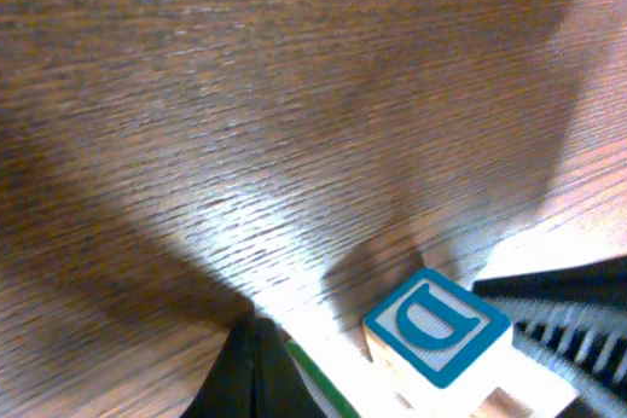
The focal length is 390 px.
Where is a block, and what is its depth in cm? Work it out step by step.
Location: (439, 335)
Opposite edges: (391, 294), (491, 393)
Apparent span = √((491 - 391)² + (393 - 294)²) = 141 px
True span ≈ 4.2 cm
Depth = focal length × true span / apparent span = 390 × 4.2 / 141 = 11.6 cm
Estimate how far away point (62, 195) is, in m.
0.062
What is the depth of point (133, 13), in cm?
5.6
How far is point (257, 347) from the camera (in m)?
0.077
